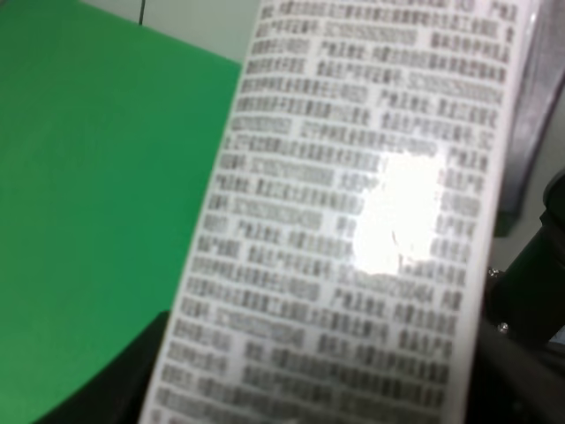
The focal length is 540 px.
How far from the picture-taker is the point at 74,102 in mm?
522

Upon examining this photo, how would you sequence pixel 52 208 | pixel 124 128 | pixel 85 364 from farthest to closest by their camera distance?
pixel 124 128 → pixel 52 208 → pixel 85 364

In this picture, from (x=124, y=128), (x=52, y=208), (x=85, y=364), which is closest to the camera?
(x=85, y=364)

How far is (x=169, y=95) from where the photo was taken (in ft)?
1.89

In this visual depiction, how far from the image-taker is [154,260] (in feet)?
1.40

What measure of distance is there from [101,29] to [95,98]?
12.5cm

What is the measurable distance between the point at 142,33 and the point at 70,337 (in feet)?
1.32

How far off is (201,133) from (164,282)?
0.19 meters

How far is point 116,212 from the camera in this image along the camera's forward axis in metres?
0.45

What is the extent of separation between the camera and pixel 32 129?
18.99 inches

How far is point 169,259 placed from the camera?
432 mm

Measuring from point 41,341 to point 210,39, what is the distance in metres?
0.44

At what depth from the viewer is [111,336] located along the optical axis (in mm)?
375

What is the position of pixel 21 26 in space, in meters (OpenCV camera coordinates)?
(-0.275, -0.193, 0.572)

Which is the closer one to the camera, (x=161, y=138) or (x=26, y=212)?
(x=26, y=212)

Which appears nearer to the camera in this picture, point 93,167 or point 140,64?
point 93,167

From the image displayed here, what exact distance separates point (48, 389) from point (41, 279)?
84mm

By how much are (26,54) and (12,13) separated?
0.07m

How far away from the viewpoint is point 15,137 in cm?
47.0

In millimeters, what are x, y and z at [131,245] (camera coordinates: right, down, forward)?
(-121, 28, 431)

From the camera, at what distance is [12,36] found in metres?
0.56

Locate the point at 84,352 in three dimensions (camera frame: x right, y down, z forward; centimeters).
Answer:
(-13.2, 9.5, 36.2)

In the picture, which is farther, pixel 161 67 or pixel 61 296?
pixel 161 67
